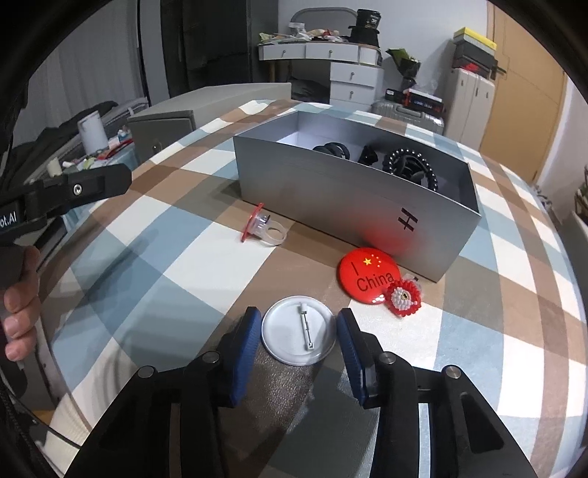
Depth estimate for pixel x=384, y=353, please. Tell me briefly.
The distance from the camera to pixel x=384, y=353 is 7.5 cm.

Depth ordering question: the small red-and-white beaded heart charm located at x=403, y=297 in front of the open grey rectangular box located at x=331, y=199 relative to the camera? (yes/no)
Yes.

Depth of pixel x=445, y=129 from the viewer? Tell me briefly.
Pixel x=445, y=129 lies at roughly 114.0 cm from the camera.

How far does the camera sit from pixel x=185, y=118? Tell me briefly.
Along the camera's viewing axis, pixel x=185, y=118 is 35.8 cm out.

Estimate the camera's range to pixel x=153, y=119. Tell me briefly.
The distance from the camera to pixel x=153, y=119 is 41.0 cm.

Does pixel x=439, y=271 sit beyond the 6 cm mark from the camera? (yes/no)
Yes.

